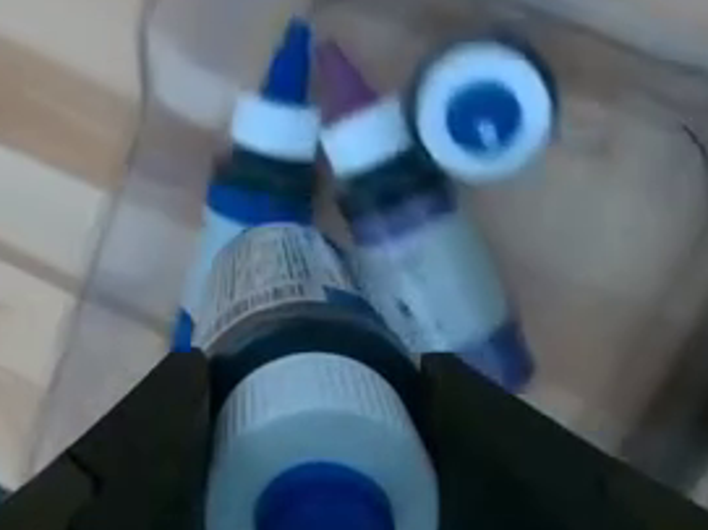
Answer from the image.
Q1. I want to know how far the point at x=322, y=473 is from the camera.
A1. Roughly 86 millimetres.

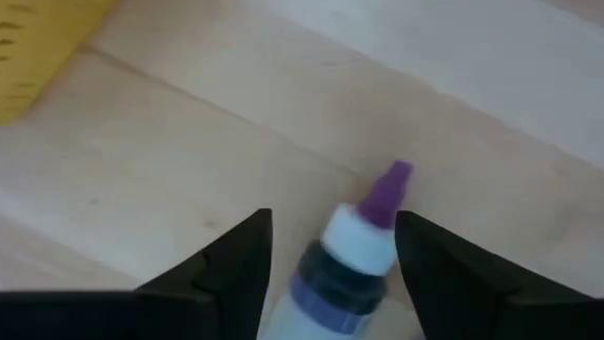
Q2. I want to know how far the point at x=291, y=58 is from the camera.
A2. Roughly 137 millimetres.

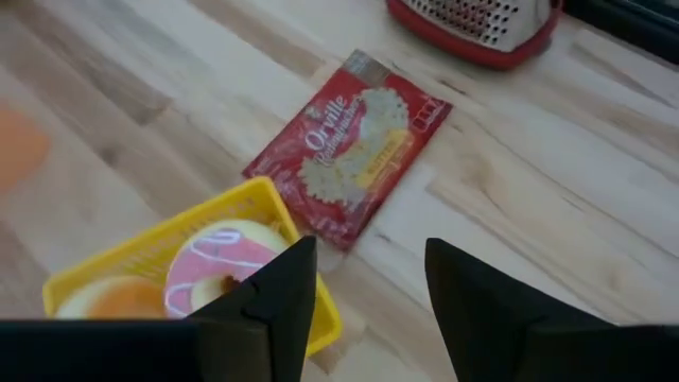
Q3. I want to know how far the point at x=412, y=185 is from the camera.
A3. Roughly 287 millimetres.

